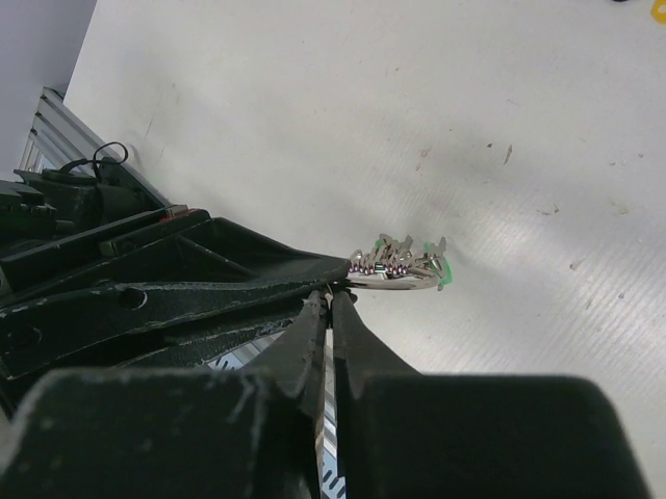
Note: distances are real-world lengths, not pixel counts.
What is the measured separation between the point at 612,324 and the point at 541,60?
0.669 feet

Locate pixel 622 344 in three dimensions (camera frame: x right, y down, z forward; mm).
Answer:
(204, 65, 284)

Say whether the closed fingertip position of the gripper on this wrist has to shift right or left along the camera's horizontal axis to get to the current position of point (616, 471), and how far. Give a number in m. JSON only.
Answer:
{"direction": "right", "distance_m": 0.022}

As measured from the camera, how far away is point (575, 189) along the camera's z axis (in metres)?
0.297

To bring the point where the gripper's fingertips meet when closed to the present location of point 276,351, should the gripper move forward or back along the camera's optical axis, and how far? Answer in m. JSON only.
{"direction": "back", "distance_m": 0.060}

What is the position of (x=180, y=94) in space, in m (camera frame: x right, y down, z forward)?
(-0.190, -0.195, 0.496)

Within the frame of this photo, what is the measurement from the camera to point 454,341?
340 mm

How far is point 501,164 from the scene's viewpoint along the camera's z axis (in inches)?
12.67

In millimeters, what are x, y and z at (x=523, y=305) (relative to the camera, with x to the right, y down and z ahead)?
(148, 41, 314)

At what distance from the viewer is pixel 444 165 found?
0.343 m

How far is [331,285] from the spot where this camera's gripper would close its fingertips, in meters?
0.011

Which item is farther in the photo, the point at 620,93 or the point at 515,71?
the point at 515,71

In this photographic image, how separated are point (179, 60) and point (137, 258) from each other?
425mm

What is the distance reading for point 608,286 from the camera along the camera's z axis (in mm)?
288

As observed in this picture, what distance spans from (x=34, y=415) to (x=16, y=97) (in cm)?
80.4

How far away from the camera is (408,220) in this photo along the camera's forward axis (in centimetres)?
35.8

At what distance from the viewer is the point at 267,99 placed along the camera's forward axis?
1.418ft

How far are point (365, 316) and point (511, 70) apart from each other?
0.240 metres

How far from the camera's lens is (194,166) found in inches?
19.09

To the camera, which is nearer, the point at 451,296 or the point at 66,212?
the point at 451,296

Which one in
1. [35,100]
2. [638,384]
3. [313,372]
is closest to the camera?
[313,372]

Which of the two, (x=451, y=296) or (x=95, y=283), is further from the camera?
(x=451, y=296)

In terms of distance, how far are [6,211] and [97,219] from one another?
245mm

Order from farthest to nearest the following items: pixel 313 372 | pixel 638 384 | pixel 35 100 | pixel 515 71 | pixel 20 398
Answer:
pixel 35 100
pixel 515 71
pixel 638 384
pixel 20 398
pixel 313 372

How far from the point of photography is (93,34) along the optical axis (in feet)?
1.913

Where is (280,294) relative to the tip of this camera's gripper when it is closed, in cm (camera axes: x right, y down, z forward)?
(-1.9, -0.2, 0.4)

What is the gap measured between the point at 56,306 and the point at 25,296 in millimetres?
13
